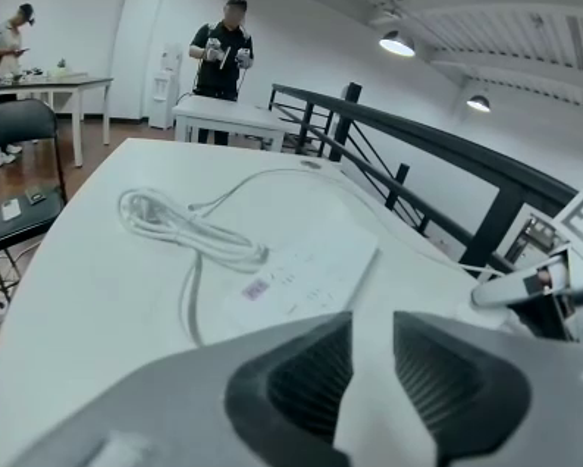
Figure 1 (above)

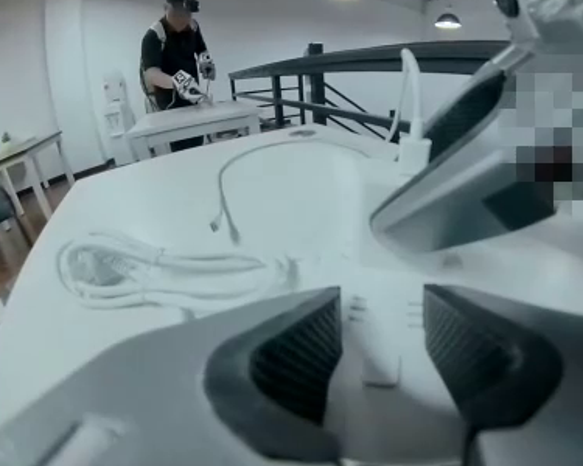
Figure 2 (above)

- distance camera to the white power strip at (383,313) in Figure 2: 4.7 in
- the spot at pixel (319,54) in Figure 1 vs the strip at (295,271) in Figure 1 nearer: The strip at (295,271) in Figure 1
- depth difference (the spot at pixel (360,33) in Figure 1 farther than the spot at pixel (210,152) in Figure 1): 84.8 in
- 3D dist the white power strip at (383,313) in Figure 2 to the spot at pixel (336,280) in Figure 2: 1.4 in
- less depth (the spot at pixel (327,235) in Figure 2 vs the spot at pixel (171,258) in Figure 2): The spot at pixel (171,258) in Figure 2
